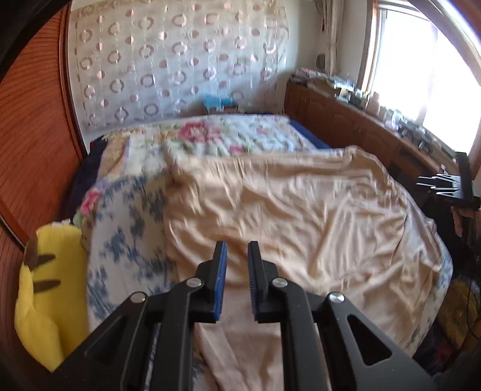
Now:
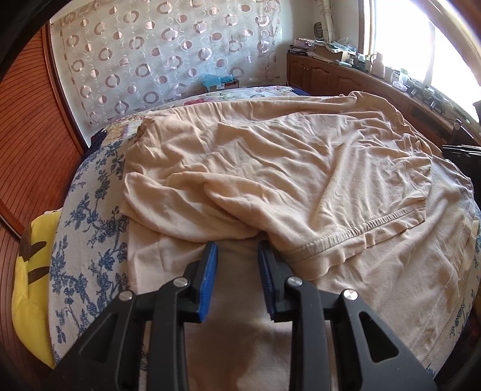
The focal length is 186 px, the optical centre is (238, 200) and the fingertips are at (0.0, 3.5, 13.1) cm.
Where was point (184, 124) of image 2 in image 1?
[218, 184]
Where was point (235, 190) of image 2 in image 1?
[262, 249]
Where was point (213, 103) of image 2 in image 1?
[238, 161]
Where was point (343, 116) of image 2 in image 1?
[338, 180]
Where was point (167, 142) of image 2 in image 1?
[205, 199]
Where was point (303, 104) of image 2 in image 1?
[308, 167]
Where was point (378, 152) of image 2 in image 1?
[361, 214]
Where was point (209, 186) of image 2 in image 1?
[243, 244]
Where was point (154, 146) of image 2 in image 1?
[195, 201]
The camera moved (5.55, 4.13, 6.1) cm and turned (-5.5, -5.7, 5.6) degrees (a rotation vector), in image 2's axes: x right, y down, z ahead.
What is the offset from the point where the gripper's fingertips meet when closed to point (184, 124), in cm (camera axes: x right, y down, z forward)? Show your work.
Same point in image 1: (218, 184)
Lens distortion: too large to triangulate
Depth by eye ≈ 19.4 cm
Right of the camera ≈ -6.3 cm
Down from the camera ≈ -8.7 cm
Offset = (right, down, depth) - fingertips = (-6.3, -8.7, 19.4) - (0.0, 3.5, 13.1) = (-6.3, -12.2, 6.3) cm
Would the fingertips close on that exact spot? no
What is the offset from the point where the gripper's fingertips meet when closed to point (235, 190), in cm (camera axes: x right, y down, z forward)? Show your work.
Same point in image 1: (262, 249)
Lens distortion: small
Corrected for the turn = (262, 249) rotated by (5.5, 5.7, -5.6) degrees = (284, 228)
Parallax in x = 284 - 235 = 49 px
Pixels from centre = 284 - 238 = 46 px
Depth = (focal length · move right - pixels from centre · move ahead) / parallax = (186 · 5.55 - 46 · 6.1) / 49 = (1032.3 - 280.6) / 49 = 751.7 / 49 = 15.3 cm
Right of the camera = (x - centre x) · depth / focal length = (235 - 238) · 15.3 / 186 = -0.2 cm
Down from the camera = (y - centre y) · depth / focal length = (190 - 200) · 15.3 / 186 = -0.8 cm
Offset = (right, down, depth) - fingertips = (-0.2, -0.8, 15.3) - (0.0, 3.5, 13.1) = (-0.2, -4.3, 2.2) cm
Would the fingertips close on that exact spot? no
